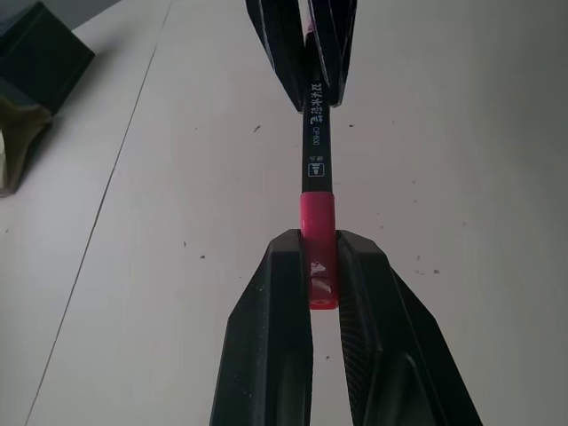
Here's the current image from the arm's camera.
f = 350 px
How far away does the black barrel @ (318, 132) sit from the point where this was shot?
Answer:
about 11.1cm
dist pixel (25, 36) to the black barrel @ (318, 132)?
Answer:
about 43.8cm
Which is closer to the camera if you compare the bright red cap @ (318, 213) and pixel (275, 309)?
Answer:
pixel (275, 309)
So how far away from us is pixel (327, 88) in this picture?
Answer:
about 11.9cm
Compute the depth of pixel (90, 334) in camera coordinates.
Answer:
about 20.4cm
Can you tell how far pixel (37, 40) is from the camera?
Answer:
about 39.4cm
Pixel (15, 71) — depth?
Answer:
about 37.1cm
